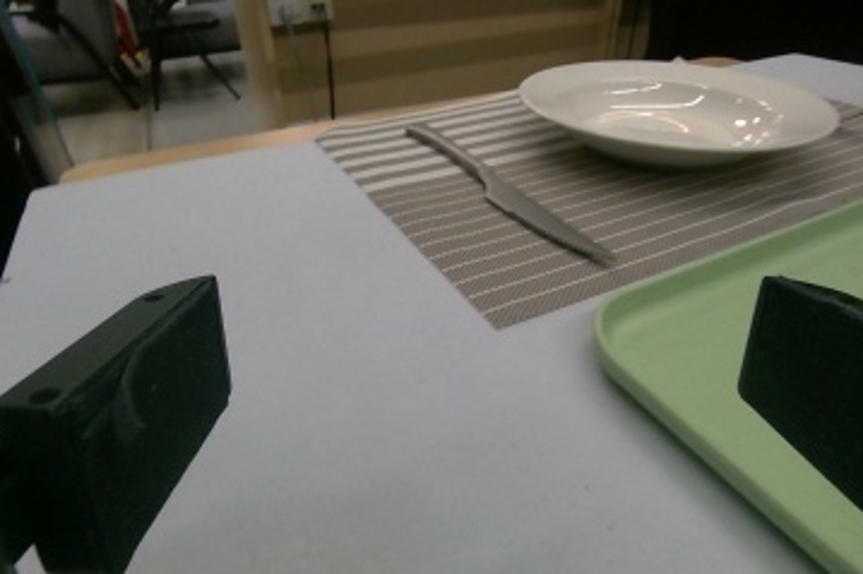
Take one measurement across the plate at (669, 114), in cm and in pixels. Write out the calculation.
True size ~ 19.1 cm
Edge pixels: (539, 115), (835, 115)
Size in the image = 835 - 539 = 296 px
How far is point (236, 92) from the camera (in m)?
3.05
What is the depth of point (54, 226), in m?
0.30
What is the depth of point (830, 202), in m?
0.31
